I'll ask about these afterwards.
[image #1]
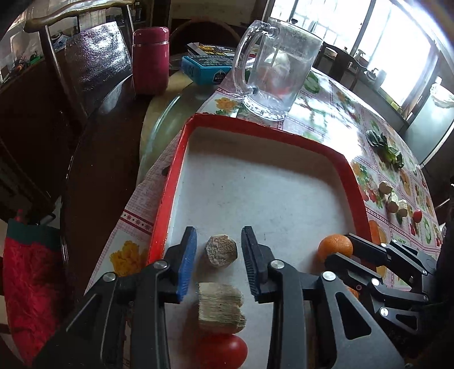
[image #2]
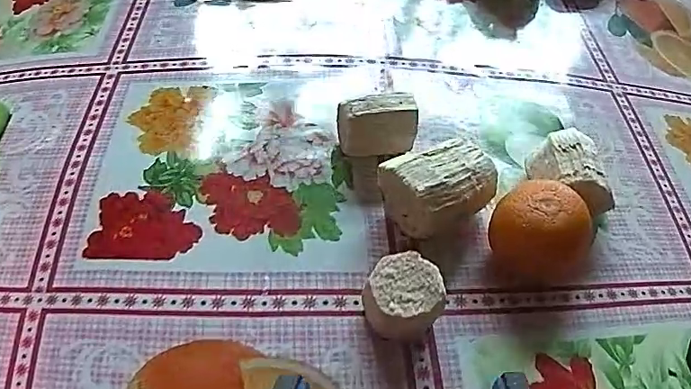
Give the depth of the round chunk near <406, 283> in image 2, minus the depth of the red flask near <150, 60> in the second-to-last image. -6.5 cm
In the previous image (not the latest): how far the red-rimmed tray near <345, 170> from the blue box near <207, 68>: 26.3 cm
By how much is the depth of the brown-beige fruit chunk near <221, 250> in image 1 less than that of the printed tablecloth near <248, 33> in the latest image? 13.2 cm
